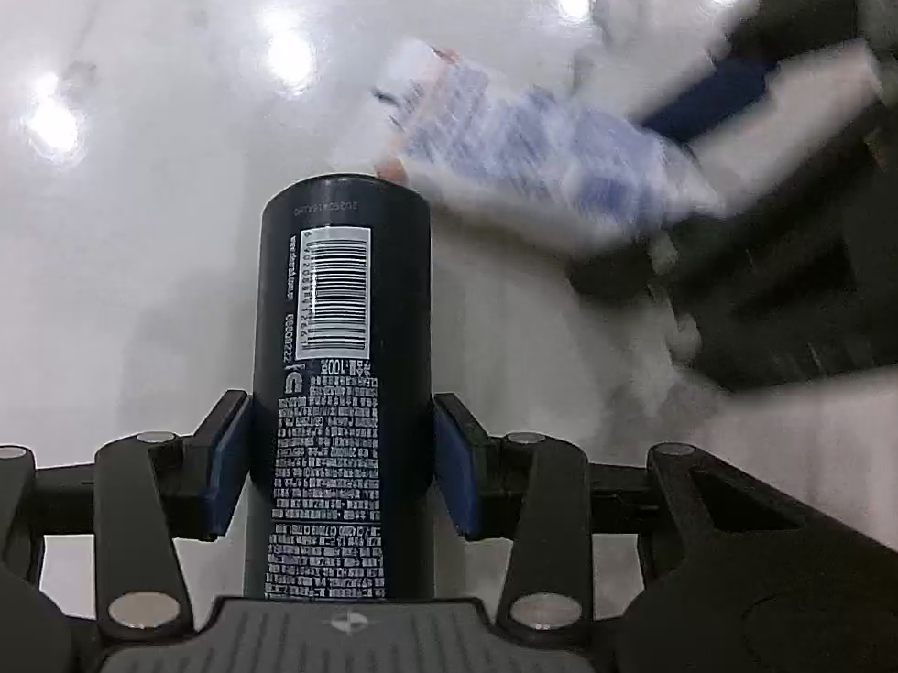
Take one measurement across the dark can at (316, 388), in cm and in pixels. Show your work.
Physical size: about 3.7 cm
Edge pixels: (252, 388), (430, 388)
Apparent size = 430 - 252 = 178 px
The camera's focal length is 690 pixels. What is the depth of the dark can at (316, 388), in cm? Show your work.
Depth = focal length * physical size / apparent size = 690 * 3.7 / 178 = 14.3 cm
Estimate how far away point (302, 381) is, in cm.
13.5
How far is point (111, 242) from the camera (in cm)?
20.8
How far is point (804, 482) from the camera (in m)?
0.181
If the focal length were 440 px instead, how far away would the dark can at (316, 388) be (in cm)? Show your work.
Depth = focal length * physical size / apparent size = 440 * 3.7 / 178 = 9.1 cm
